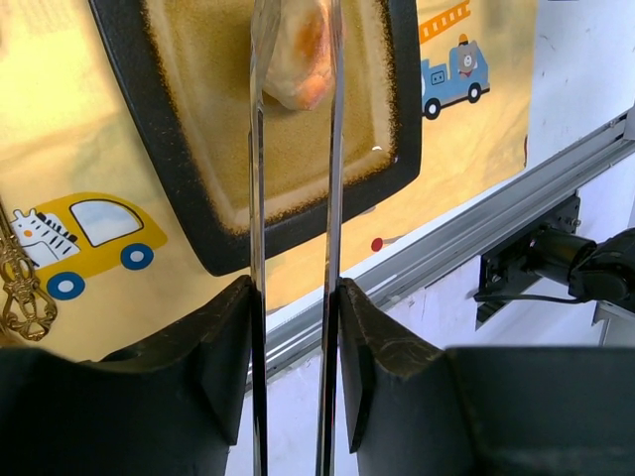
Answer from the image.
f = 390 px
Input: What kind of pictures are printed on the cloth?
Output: Cartoon vehicles and animals
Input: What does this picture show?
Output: It shows a gripper with two thin shiny strips over a square dish that holds a rounded orange and whitish item.
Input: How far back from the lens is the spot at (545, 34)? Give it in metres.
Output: 0.385m.
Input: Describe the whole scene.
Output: A black gripper with two long, thin, shiny strips reaches over a square tan dish with a dark rim, which has a rounded orange and whitish item on it. The dish sits on a yellow cloth printed with cartoon vehicles, and an ornate gold-coloured item lies at the left edge. A metal rail runs diagonally across a white surface, with a black device beyond it.
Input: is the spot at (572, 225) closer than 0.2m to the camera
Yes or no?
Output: No.
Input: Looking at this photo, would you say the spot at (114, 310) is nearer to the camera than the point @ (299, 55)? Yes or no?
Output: No.
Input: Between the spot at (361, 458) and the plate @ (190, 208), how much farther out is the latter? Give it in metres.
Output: 0.153m.
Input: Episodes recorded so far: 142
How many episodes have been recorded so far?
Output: 142 episodes
